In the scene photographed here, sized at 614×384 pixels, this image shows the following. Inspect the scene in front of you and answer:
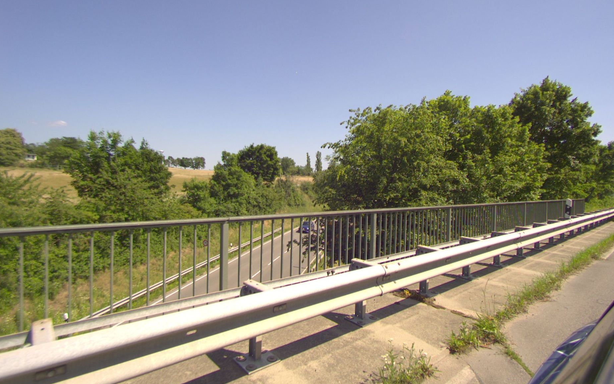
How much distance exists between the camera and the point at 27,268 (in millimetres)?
19323

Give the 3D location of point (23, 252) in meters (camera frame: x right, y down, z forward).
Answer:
(-17.59, 3.61, 20.04)

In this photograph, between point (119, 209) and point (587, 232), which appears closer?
point (587, 232)

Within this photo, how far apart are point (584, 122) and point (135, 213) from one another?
32197 mm

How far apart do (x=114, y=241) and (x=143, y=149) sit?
1000 cm

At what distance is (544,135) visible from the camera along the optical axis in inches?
889

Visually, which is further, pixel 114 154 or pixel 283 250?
pixel 283 250

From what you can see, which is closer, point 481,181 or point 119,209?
point 481,181

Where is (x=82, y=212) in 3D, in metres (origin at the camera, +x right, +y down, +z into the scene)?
(-16.11, 1.41, 23.24)

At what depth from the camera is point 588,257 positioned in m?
6.90

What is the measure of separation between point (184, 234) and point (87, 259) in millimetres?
11937

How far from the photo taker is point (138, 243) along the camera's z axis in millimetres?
28450

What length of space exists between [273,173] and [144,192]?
33.3 m

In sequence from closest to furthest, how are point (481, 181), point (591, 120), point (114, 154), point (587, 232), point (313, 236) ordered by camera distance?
point (587, 232)
point (481, 181)
point (313, 236)
point (591, 120)
point (114, 154)

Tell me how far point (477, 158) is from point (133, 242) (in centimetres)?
2694

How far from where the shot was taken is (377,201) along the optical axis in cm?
1450

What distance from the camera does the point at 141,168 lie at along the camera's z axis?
2882 centimetres

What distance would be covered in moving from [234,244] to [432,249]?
34.4 metres

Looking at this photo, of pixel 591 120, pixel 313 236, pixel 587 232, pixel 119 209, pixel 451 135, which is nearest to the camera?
pixel 587 232

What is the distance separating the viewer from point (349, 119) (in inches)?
555

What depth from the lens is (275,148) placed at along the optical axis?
6461cm

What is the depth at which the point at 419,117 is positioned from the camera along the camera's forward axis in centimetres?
1253

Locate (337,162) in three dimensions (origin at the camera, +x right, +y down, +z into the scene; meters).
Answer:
(1.56, -1.43, 16.80)
